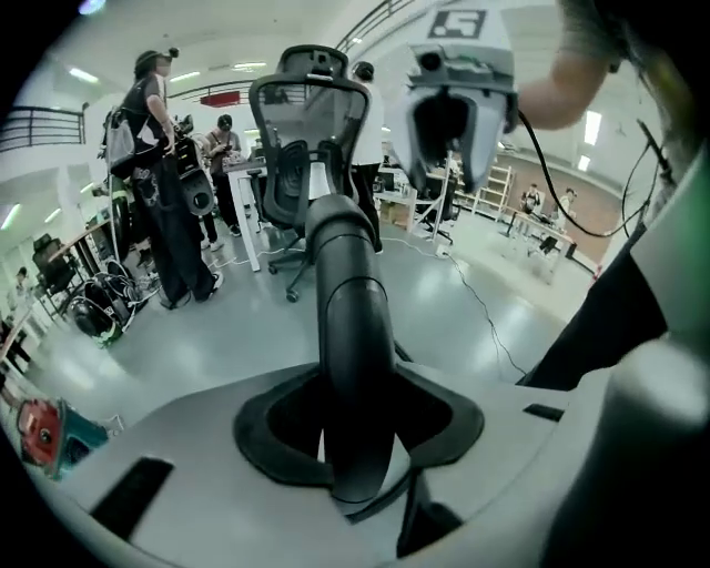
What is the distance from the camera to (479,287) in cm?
113.2

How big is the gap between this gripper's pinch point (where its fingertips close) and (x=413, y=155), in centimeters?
16.2

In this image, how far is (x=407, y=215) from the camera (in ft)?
7.101

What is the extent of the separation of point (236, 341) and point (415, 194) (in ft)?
7.172

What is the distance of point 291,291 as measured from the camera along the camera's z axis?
3.099 ft

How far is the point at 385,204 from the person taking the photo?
97.68 inches

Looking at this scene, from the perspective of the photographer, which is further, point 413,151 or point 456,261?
point 456,261

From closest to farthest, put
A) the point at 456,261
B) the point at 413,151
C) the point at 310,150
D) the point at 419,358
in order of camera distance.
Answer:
the point at 413,151 → the point at 310,150 → the point at 419,358 → the point at 456,261

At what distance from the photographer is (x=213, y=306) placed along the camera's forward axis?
88.8cm

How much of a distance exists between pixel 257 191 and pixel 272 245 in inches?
35.13

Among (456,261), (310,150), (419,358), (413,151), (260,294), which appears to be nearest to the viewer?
(413,151)

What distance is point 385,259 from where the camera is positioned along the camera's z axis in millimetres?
1439

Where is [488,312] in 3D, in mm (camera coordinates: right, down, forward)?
(871, 204, 917)

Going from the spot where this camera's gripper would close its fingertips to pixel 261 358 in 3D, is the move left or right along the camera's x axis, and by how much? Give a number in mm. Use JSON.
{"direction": "left", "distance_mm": 429}

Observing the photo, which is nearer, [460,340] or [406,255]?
[460,340]

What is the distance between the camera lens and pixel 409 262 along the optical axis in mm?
1410

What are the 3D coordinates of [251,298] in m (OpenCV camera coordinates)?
(-0.660, 0.114, 0.968)

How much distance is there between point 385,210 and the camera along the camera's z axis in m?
2.490

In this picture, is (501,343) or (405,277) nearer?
(501,343)

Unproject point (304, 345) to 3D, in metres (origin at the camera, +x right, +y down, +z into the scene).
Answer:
(-0.234, 0.300, 0.734)

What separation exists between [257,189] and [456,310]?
137.4 centimetres

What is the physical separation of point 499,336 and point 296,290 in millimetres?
1260

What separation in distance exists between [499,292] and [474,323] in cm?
54.5

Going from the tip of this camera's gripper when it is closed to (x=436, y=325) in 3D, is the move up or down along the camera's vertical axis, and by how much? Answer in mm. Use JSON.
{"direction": "down", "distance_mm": 188}

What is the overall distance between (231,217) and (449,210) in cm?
306.2

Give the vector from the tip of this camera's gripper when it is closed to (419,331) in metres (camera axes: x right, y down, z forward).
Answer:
(0.327, 0.206, 0.706)

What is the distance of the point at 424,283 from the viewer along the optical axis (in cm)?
115.7
